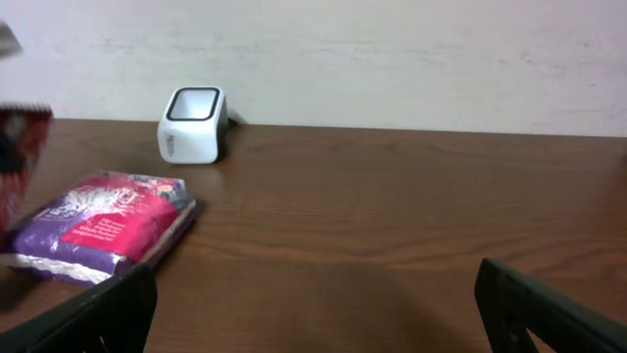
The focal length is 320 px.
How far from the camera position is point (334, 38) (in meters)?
0.527

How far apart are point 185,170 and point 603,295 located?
501mm

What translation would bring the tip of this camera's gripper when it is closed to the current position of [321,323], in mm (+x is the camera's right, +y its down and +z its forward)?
(9, 87, 166)

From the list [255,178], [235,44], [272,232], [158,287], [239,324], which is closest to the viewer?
[239,324]

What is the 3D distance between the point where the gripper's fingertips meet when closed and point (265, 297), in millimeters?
206

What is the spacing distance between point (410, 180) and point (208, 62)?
0.401m

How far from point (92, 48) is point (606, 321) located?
0.720 m

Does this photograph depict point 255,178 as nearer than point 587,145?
Yes

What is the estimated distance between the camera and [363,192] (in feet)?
1.387

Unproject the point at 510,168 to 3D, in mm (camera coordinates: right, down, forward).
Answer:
(307, -11, 483)

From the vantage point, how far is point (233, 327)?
25.7 centimetres

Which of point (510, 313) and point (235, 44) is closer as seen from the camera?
point (510, 313)

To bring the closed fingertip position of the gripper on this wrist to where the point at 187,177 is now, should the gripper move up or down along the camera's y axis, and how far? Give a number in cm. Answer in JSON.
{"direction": "up", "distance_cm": 3.1}

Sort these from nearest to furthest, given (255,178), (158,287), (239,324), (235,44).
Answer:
(239,324)
(158,287)
(255,178)
(235,44)

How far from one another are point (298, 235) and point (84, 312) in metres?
0.288

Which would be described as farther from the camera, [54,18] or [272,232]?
[54,18]

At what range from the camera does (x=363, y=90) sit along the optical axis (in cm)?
56.8

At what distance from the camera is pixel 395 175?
46.3 centimetres

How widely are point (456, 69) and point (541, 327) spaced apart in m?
0.551

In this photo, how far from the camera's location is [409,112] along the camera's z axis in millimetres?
583

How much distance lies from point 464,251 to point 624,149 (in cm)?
44.8

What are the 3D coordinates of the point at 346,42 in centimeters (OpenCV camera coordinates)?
(6.0, -22.1, 53.0)

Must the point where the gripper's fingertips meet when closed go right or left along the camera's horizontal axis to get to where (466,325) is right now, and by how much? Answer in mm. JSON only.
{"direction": "right", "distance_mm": 129}

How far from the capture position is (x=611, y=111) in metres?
0.558

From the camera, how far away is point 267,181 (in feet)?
1.459

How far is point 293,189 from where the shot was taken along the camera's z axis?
1.405 ft

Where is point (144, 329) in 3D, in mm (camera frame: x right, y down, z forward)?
(-45, 42, 86)
